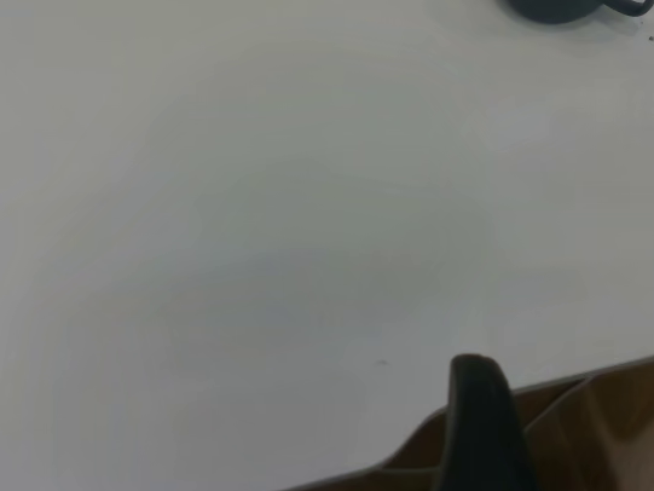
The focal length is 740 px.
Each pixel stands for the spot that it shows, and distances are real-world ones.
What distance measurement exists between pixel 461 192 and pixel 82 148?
0.276 m

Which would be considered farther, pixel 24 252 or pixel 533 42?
pixel 533 42

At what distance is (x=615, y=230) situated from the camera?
506mm

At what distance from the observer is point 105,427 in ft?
1.509

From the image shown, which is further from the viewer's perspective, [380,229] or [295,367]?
[380,229]

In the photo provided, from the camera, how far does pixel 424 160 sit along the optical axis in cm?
53.6

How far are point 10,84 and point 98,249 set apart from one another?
0.537ft

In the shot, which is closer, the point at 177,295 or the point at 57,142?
the point at 177,295

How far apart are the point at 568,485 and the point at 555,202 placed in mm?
893

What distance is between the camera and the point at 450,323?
48.1 centimetres

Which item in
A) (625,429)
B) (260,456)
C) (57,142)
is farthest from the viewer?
(625,429)

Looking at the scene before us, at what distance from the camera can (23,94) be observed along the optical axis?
570mm

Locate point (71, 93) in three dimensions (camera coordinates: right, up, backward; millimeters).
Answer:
(-192, 115, -570)

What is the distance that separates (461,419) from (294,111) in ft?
1.545

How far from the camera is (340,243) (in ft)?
1.669

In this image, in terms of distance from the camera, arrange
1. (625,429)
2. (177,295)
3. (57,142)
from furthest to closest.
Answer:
1. (625,429)
2. (57,142)
3. (177,295)

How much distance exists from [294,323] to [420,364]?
0.086 m

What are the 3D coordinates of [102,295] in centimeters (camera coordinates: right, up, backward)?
(-14.8, -3.3, -49.8)

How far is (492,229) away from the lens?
0.510 meters

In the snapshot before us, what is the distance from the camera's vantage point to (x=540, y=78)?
564 millimetres

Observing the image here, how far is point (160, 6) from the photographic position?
1.986 ft

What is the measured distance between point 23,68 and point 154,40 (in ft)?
0.330

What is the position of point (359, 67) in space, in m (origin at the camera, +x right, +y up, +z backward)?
(0.025, 0.139, -0.574)
